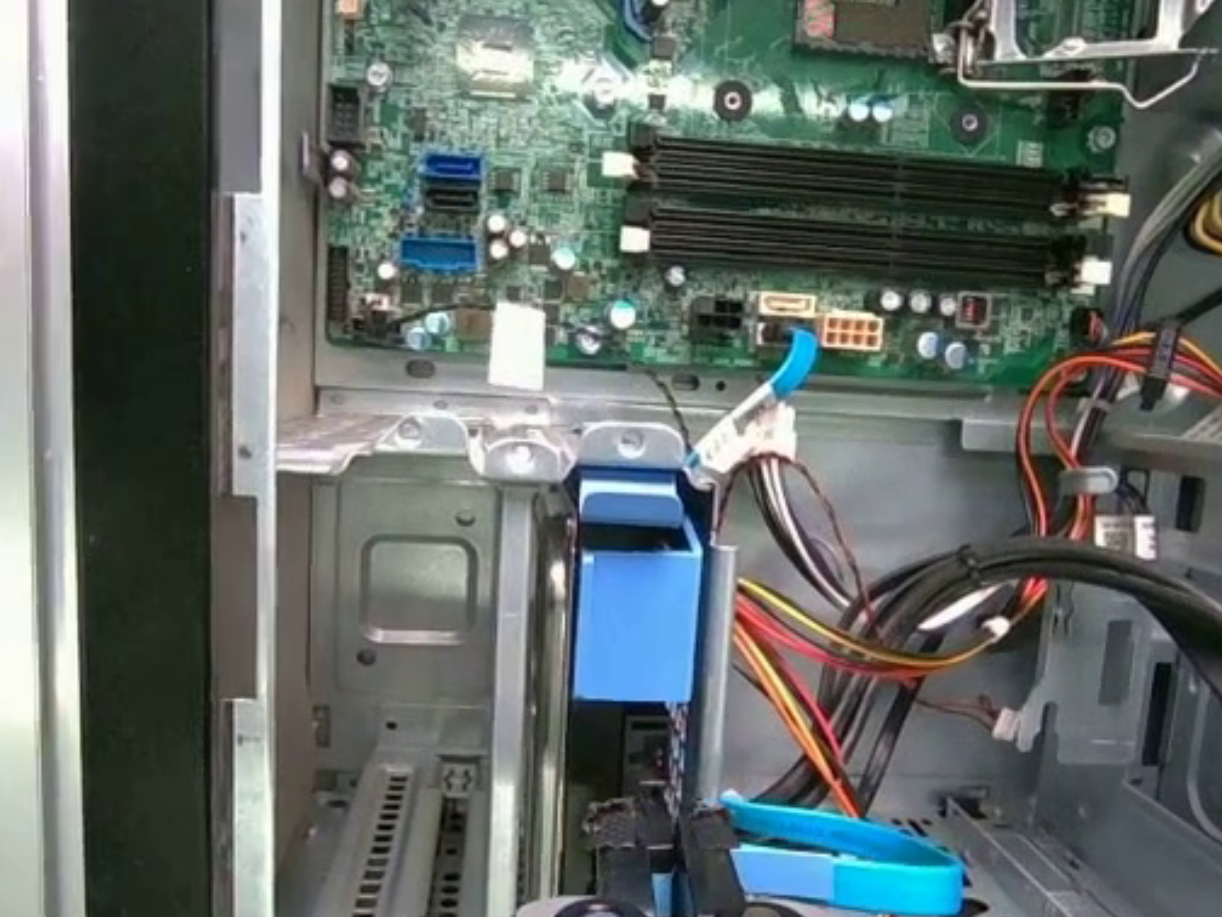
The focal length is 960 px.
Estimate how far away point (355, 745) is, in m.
0.319
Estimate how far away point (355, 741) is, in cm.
31.9
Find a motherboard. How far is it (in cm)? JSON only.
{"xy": [677, 129], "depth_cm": 28.7}
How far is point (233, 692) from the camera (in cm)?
14.8
